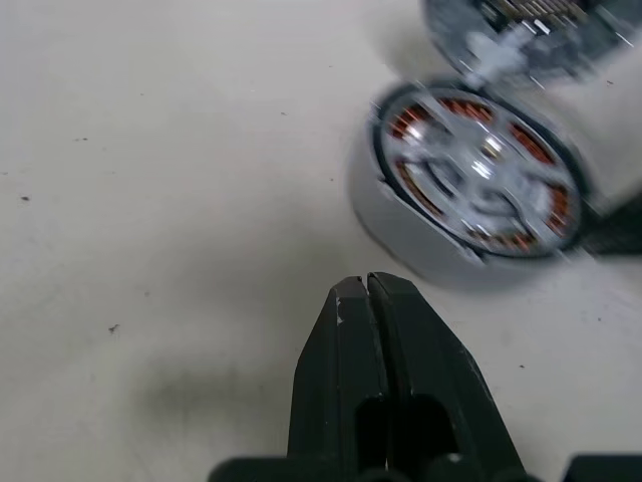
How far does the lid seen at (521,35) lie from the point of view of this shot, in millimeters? 163 mm.
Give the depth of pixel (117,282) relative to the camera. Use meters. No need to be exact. 0.12 m.
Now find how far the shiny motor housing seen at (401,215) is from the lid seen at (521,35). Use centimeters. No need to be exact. 10 cm.
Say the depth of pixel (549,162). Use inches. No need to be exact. 7 in.
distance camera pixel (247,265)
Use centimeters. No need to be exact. 13 cm.
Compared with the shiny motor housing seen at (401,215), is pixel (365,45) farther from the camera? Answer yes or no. Yes.
